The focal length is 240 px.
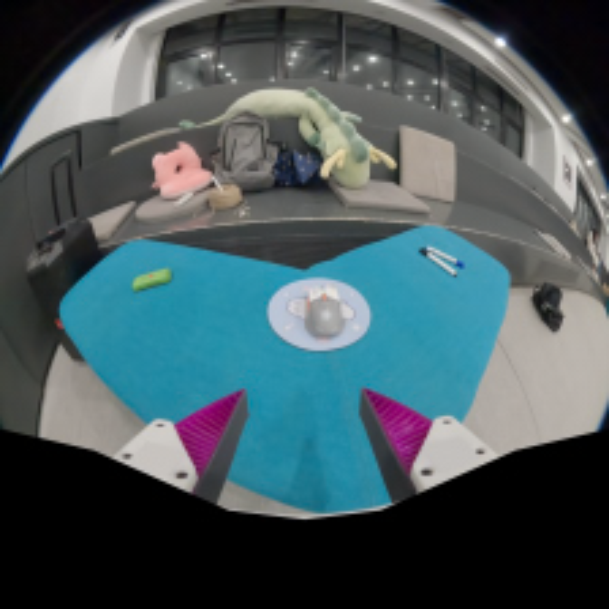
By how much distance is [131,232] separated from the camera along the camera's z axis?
0.788 m

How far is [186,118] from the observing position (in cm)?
118.1

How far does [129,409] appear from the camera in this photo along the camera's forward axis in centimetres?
29.8

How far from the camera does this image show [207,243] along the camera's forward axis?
2.668ft

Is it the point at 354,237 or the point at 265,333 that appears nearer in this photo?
the point at 265,333

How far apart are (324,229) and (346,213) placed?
128mm

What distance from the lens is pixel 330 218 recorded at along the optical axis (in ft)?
2.782

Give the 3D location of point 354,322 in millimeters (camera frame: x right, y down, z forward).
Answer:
(95, 35, 447)

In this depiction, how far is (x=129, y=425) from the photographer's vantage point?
28.5 centimetres

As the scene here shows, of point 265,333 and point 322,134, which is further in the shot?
point 322,134

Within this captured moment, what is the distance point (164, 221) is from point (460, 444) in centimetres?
109.9

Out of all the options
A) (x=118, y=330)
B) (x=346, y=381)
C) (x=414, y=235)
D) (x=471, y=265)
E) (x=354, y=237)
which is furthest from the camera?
(x=354, y=237)

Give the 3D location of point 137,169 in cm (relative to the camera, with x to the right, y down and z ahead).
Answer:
(-99.9, -79.7, 96.3)

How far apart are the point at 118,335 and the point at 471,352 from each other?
75.0cm

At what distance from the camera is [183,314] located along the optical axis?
450 mm

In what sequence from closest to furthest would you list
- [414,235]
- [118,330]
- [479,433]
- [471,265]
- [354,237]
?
[118,330]
[479,433]
[471,265]
[414,235]
[354,237]

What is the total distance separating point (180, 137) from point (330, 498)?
1.549 metres

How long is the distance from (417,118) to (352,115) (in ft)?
3.164

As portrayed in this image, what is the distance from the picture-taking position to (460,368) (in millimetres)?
369

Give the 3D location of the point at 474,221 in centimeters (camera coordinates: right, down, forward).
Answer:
(100.4, -48.6, 107.7)

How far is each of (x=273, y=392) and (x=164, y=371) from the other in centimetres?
19.6

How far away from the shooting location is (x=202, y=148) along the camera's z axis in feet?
3.319
